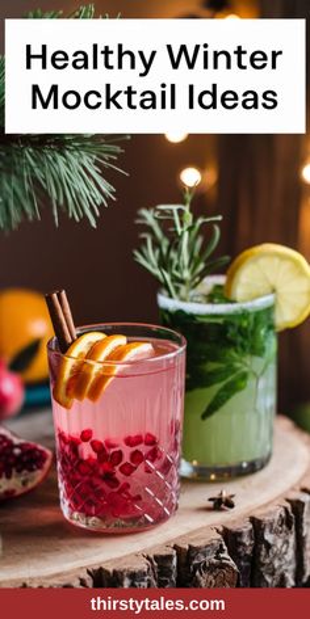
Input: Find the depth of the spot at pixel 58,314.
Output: 87.3 cm
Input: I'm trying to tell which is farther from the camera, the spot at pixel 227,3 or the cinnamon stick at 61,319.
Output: the spot at pixel 227,3
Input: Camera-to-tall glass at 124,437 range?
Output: 85.7 cm
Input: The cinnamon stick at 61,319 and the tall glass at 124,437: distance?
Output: 7.1 cm
